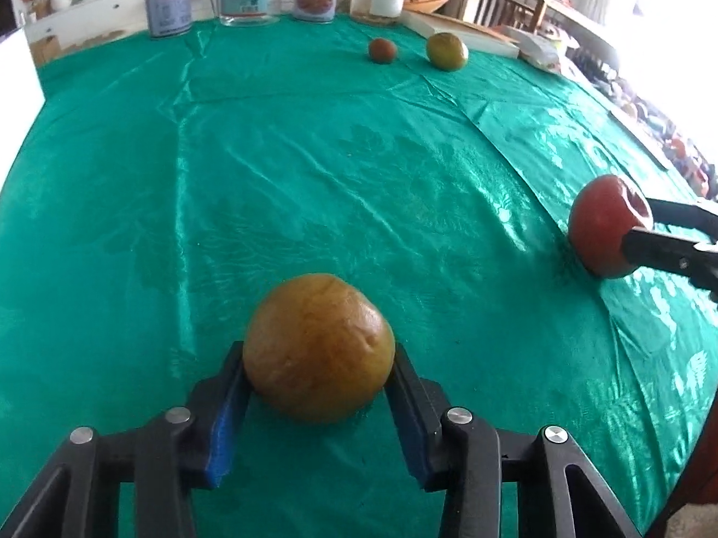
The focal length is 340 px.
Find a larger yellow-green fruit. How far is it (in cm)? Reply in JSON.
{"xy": [446, 51], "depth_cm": 30.8}
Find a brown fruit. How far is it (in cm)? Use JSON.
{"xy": [319, 347], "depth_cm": 8.9}
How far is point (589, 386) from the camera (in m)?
0.126
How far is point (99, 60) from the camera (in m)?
0.310
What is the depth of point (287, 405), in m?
0.093
